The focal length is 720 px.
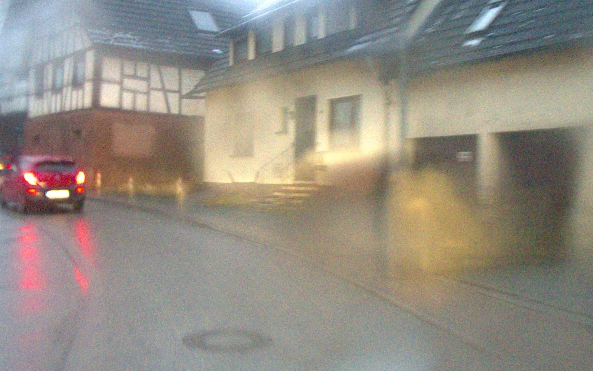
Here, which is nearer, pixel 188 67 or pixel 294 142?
pixel 294 142

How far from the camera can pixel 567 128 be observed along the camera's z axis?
12.8 metres

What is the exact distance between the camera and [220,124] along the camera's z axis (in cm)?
2514

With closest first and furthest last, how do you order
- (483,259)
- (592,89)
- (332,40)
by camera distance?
(483,259) → (592,89) → (332,40)

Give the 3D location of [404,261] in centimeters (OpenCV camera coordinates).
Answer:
(152, 102, 1027)

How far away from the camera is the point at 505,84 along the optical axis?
13984 millimetres

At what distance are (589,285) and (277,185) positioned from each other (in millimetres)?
13696

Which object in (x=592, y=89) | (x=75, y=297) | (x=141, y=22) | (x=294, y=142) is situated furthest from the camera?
(x=141, y=22)

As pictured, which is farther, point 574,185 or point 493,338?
point 574,185

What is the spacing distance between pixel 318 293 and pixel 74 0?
21174 millimetres

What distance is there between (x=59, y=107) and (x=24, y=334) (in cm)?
2255

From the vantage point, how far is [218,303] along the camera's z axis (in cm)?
772

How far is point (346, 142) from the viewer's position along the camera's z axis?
18971 mm

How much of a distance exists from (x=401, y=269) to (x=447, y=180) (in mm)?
6181

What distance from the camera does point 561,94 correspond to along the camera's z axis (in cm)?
1276

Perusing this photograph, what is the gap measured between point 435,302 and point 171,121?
20279 millimetres

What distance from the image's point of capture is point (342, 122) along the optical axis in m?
19.4

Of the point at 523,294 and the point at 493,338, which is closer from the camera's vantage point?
the point at 493,338

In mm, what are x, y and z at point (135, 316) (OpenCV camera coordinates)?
(-1617, 1248, 7142)

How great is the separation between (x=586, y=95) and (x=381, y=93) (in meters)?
5.61

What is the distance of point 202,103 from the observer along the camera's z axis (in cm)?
2760

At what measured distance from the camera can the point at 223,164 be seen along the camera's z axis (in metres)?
24.9

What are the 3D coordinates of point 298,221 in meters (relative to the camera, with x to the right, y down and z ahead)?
(0.04, 0.81, 17.01)
